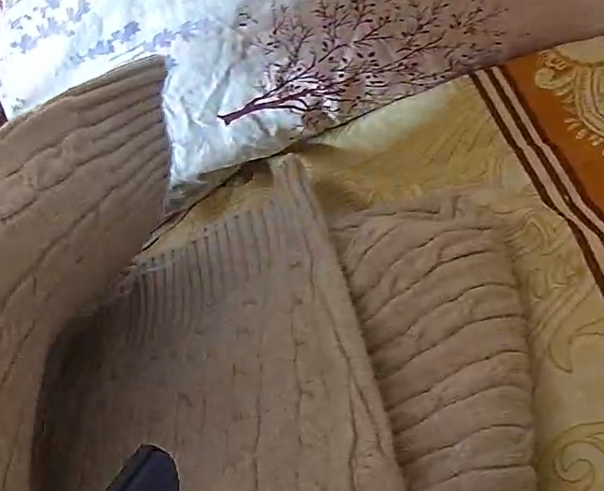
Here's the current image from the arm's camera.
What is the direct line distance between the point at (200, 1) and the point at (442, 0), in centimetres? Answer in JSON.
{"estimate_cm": 10.0}
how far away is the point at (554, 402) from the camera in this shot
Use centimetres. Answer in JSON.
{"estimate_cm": 14.6}
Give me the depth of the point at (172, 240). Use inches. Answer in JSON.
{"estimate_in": 12.6}
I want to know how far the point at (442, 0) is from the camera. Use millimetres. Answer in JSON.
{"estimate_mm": 216}
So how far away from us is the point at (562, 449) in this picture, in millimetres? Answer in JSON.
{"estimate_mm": 137}
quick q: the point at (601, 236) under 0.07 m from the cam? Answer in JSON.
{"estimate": false}
